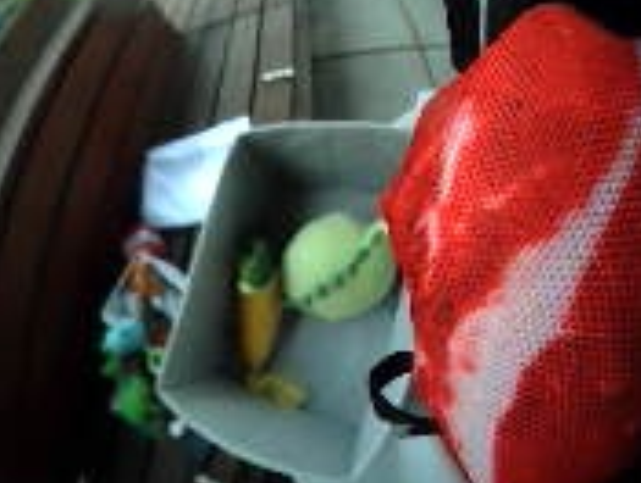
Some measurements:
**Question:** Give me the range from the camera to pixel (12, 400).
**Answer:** Roughly 45.6 cm from the viewpoint.

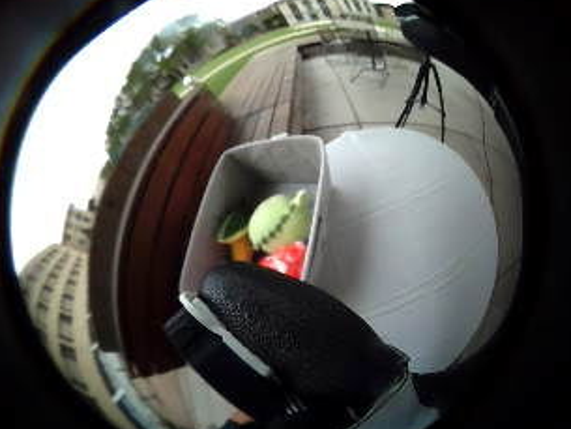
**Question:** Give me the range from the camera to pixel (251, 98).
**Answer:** Roughly 143.7 cm from the viewpoint.

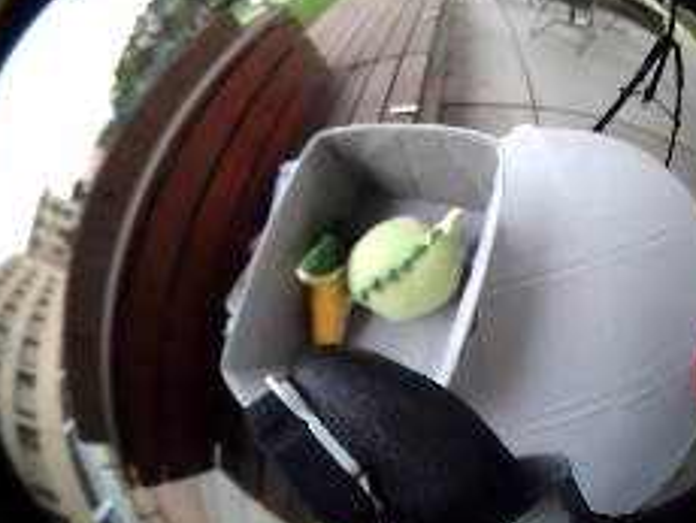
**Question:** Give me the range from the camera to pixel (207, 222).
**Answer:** Roughly 81.0 cm from the viewpoint.

